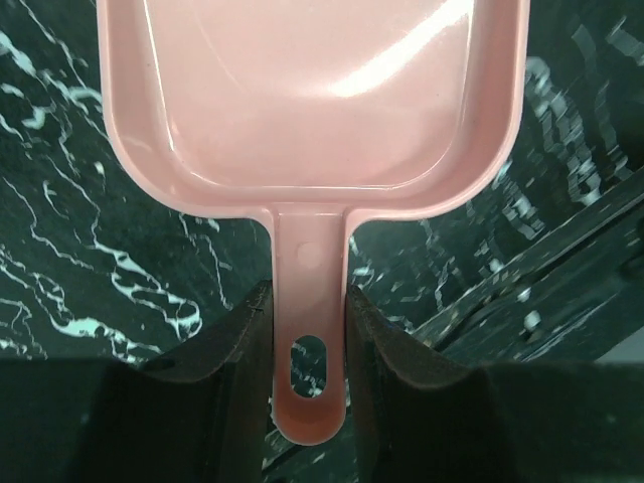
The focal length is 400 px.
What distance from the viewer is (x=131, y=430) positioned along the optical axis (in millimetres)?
38

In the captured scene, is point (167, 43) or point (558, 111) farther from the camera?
point (558, 111)

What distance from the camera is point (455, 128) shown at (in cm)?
14.9

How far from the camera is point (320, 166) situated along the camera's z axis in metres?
0.157

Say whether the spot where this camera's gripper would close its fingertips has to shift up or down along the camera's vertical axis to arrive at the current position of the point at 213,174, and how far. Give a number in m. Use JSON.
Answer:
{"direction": "up", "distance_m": 0.046}

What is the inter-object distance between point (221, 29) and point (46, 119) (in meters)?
0.177

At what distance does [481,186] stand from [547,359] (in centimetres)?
33.7

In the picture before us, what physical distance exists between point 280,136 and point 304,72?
26mm

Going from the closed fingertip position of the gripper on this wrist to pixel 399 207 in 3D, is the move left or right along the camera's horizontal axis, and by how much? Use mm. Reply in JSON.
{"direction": "right", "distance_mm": 31}

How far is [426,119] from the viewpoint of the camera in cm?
15.1

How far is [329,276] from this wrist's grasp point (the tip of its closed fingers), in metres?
0.014

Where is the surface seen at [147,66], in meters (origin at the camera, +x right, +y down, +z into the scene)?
(-0.064, -0.068, 0.149)

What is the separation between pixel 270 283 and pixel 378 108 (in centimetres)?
7.9

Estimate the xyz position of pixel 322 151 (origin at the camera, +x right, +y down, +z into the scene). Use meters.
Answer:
(0.003, -0.037, 0.157)

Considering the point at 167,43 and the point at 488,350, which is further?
the point at 488,350

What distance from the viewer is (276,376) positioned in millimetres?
143

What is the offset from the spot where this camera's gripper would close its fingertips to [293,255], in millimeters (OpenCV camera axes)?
(-6, -15, -10)

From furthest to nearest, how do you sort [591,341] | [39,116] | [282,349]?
1. [591,341]
2. [39,116]
3. [282,349]

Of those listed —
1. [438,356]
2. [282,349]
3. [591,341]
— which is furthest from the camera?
[591,341]

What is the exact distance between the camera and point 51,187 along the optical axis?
0.883 ft

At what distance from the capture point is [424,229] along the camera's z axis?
32.7 centimetres

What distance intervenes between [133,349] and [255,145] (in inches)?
8.98

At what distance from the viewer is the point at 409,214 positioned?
0.131 m

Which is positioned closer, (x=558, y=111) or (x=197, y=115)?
(x=197, y=115)

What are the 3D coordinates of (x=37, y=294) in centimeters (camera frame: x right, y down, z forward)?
(-20.3, 3.6, 28.5)

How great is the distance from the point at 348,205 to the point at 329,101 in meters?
0.046

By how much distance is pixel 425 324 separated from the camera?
351 millimetres
